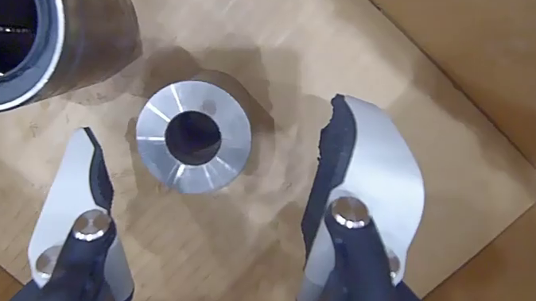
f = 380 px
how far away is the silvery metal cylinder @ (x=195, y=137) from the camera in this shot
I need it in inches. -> 5.1
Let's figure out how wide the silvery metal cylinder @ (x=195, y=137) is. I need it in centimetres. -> 3.7
